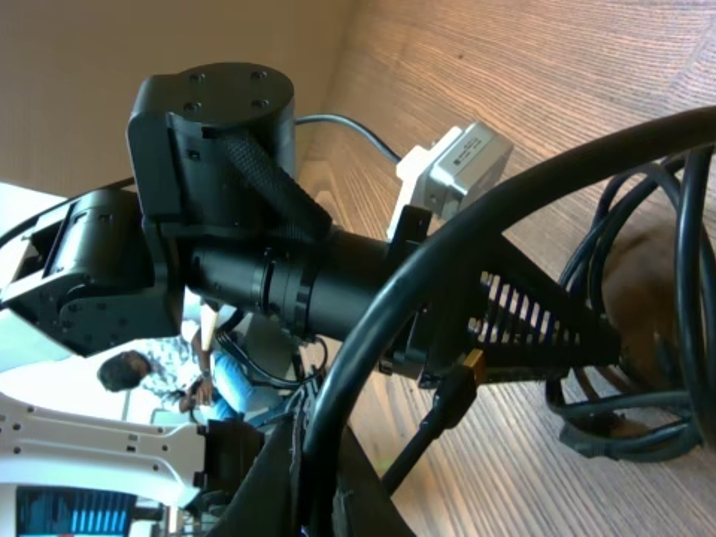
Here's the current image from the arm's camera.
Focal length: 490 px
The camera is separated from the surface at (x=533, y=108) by 35.3 cm.
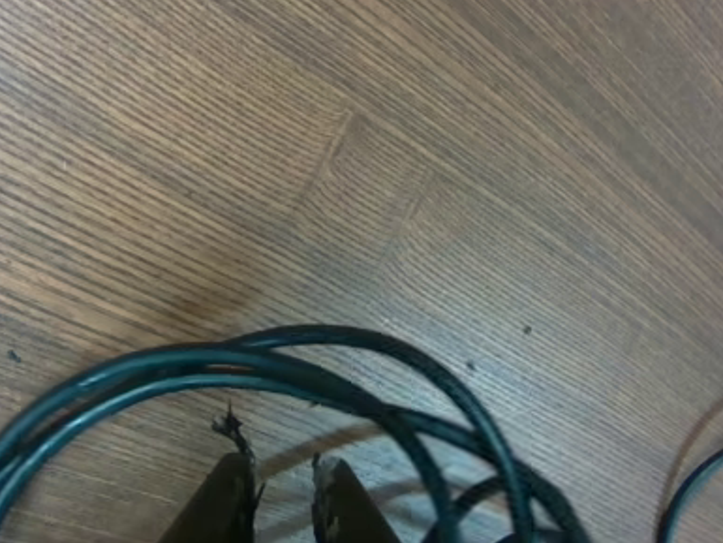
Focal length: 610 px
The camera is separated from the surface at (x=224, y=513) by 7.0 cm.
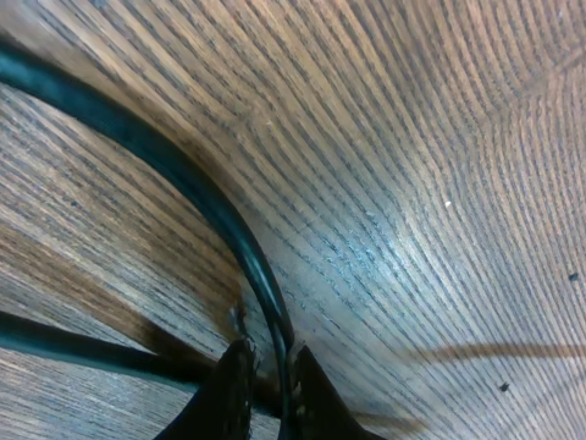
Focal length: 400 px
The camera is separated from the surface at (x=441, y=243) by 10.3 cm.
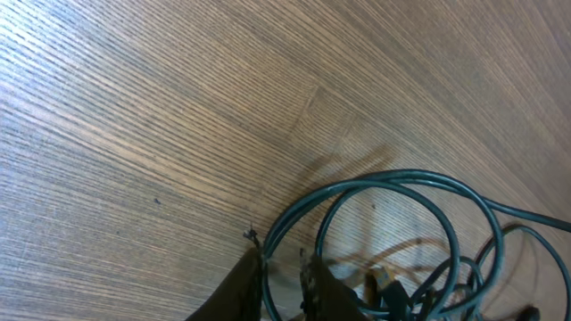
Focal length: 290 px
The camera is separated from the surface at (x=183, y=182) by 16.6 cm.
